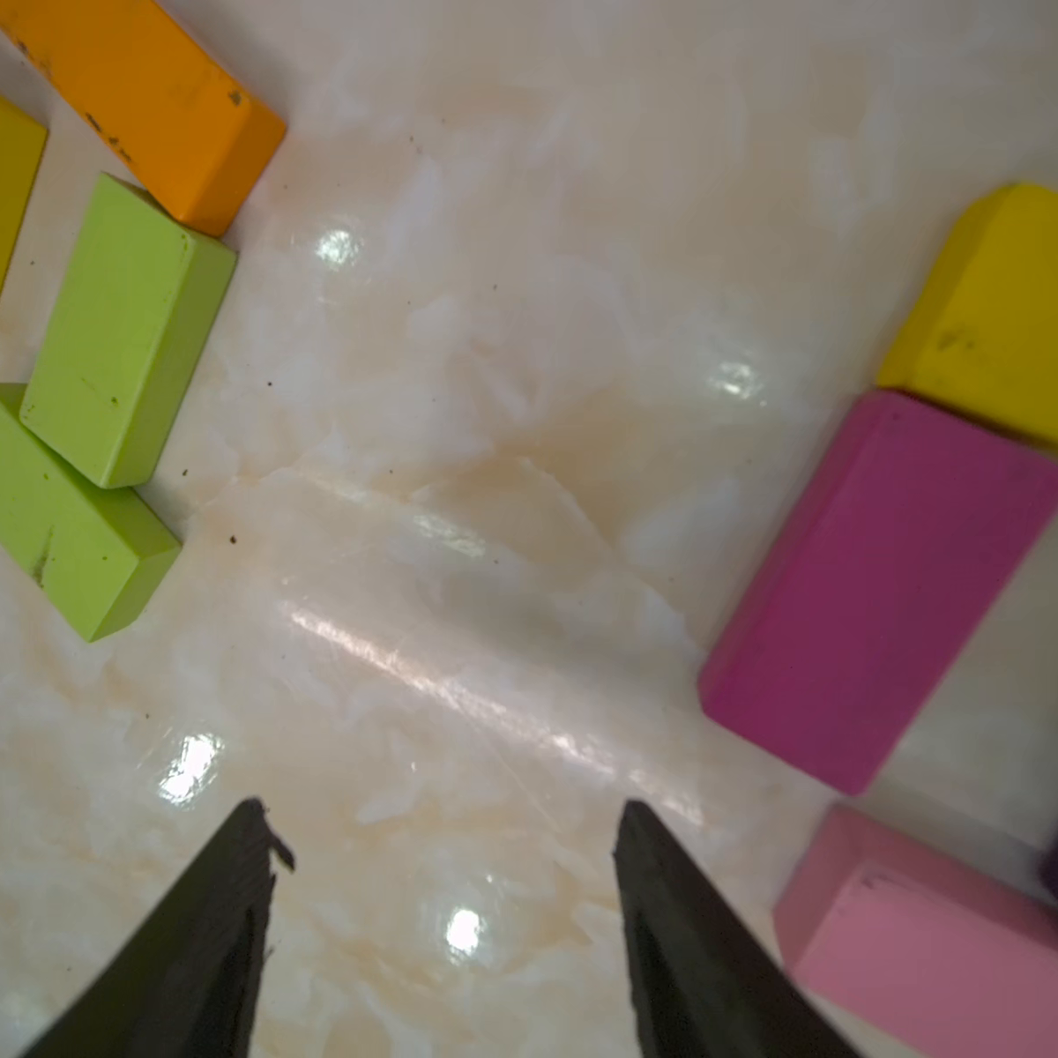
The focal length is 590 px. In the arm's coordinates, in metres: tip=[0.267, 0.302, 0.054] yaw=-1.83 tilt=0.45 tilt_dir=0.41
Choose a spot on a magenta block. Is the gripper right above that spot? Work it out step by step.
Magenta block: at (879, 587)
Spot straight below the gripper: (511, 723)
Offset right in the image ≈ 0.065 m
Offset up in the image ≈ 0.038 m
Image right, in the arm's axes = (cos(yaw), sin(yaw)) = (cos(-1.83), sin(-1.83)) = (-0.256, -0.967)
Image up, in the arm's axes = (-sin(yaw), cos(yaw)) = (0.967, -0.256)
Move = offset right × image right + offset up × image up = 0.065 × (-0.256, -0.967) + 0.038 × (0.967, -0.256) = (0.020, -0.073) m
Goal = tip + move = (0.267, 0.302) + (0.020, -0.073) = (0.287, 0.229) m
Distance to move = √(0.020² + (-0.073)²) = 0.076 m
Lined up (within 0.02 m)? 0.076 ≥ 0.02, so no
